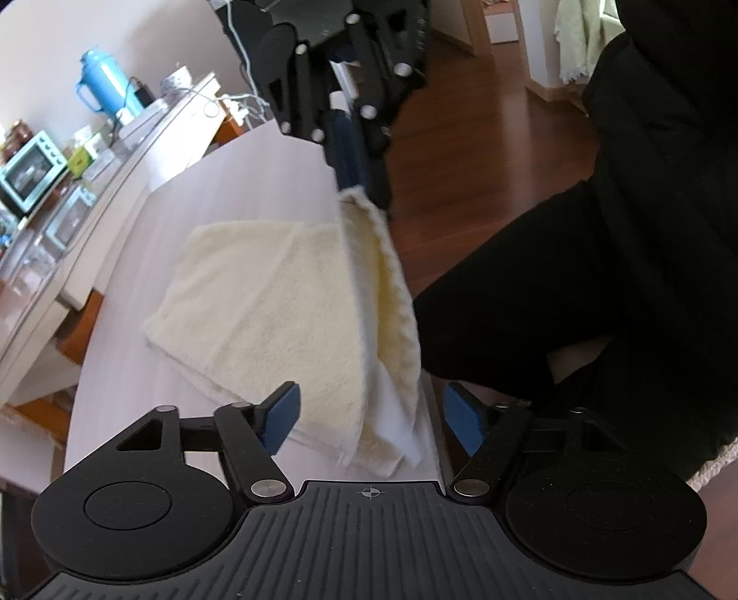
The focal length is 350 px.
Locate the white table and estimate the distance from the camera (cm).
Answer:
[258, 176], 37.9 cm

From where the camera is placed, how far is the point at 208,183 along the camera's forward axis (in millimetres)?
431

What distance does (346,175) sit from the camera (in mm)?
165

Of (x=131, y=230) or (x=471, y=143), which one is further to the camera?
(x=471, y=143)

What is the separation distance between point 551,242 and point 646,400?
205 mm

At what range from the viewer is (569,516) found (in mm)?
42

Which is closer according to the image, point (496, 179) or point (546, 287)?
point (546, 287)

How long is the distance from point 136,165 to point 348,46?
0.530 meters

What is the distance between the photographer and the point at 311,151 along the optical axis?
0.366m

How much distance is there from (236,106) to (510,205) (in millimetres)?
1057

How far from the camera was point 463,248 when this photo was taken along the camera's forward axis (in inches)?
43.28

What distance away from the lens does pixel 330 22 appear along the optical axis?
0.470 feet

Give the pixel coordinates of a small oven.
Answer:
(32, 171)

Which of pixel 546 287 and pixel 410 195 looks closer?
pixel 546 287

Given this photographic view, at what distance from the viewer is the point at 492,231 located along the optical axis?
1101 mm

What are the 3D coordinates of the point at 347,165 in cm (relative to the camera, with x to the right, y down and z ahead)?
(-1.1, -7.0, 16.3)

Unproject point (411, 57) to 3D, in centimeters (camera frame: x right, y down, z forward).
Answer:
(1.9, -11.4, 12.9)

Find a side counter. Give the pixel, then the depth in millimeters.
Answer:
(177,132), 633 millimeters

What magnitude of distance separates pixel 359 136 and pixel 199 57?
1614 millimetres

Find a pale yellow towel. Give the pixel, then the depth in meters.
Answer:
(271,296), 0.242 meters

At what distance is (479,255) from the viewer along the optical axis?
403 millimetres

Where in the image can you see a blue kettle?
[103,83]
